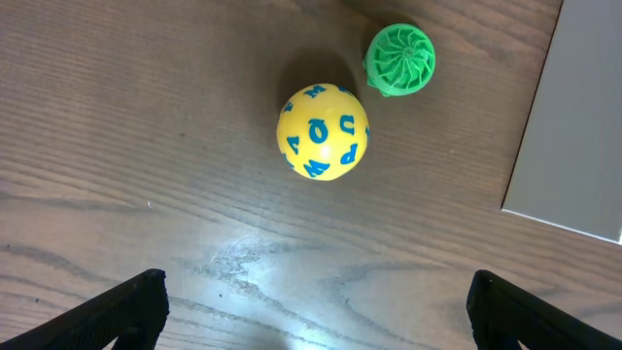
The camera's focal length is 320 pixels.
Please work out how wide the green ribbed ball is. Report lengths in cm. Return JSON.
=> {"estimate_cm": 5.2}
